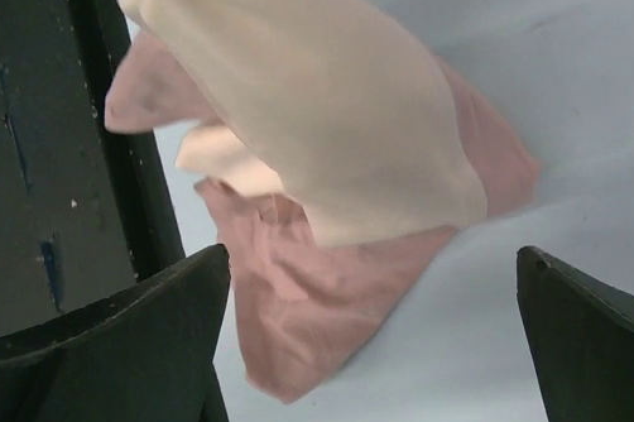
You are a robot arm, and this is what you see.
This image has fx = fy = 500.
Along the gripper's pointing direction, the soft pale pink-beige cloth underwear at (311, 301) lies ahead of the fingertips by 3.4 centimetres.
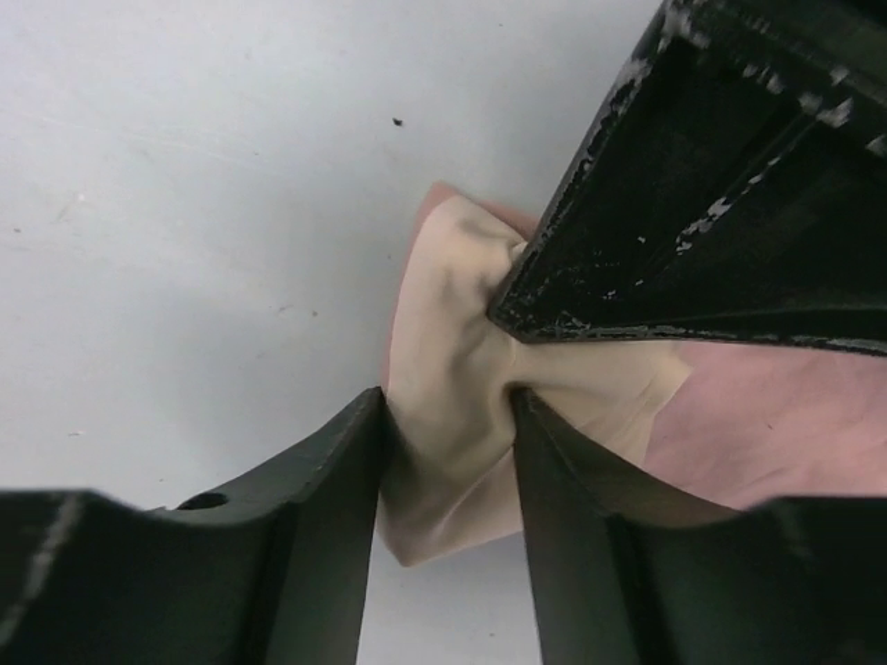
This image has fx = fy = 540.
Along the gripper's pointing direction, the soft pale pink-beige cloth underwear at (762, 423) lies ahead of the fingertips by 1.0 centimetres.
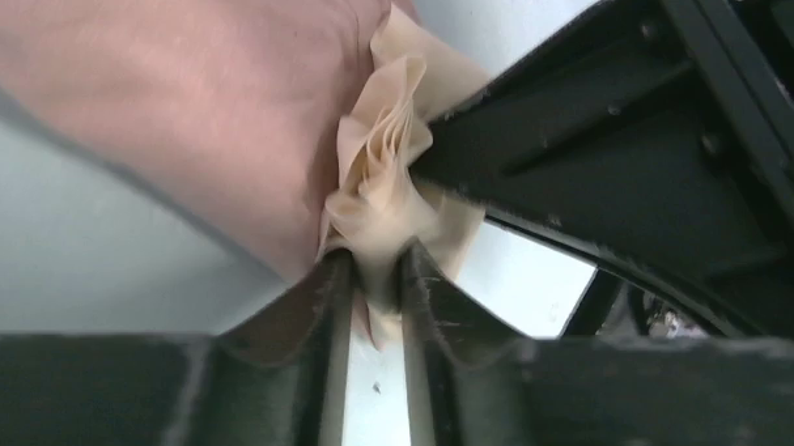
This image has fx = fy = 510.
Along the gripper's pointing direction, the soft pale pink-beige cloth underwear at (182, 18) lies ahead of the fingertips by 1.2 centimetres.
